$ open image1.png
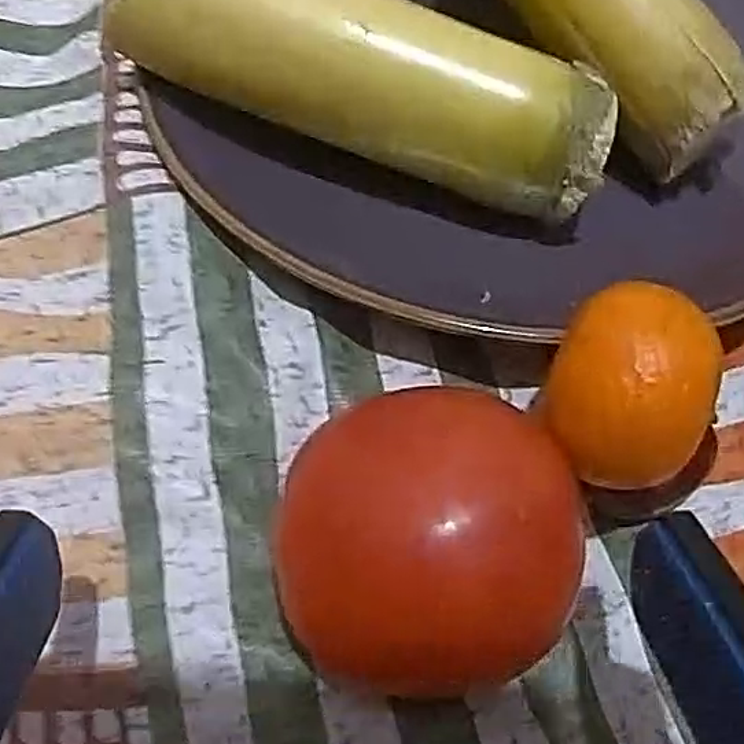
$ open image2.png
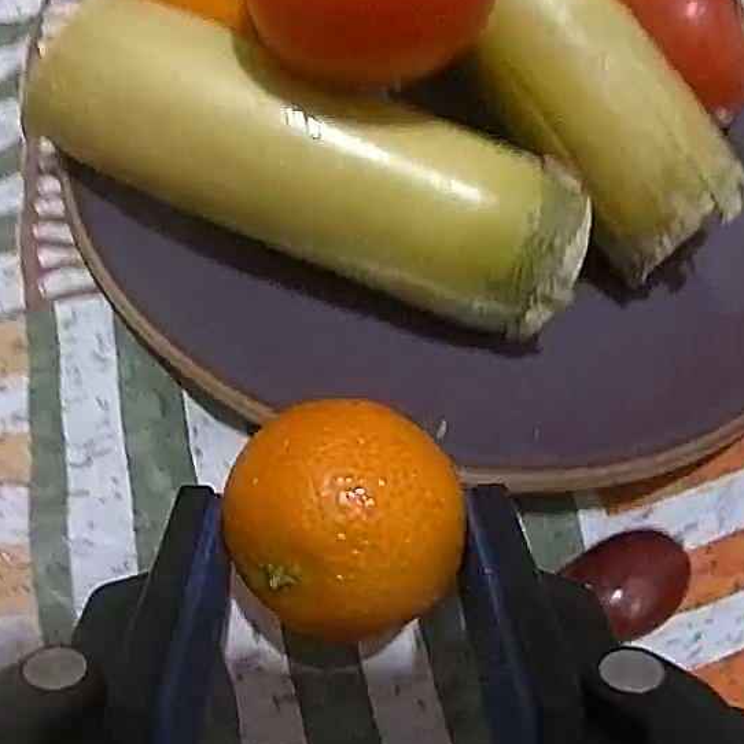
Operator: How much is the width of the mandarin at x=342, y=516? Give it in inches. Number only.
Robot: 1.3
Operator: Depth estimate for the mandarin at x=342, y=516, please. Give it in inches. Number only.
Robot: 4.1
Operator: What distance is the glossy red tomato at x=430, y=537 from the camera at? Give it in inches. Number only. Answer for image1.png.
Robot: 4.3
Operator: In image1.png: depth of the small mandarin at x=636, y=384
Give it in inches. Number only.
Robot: 4.8
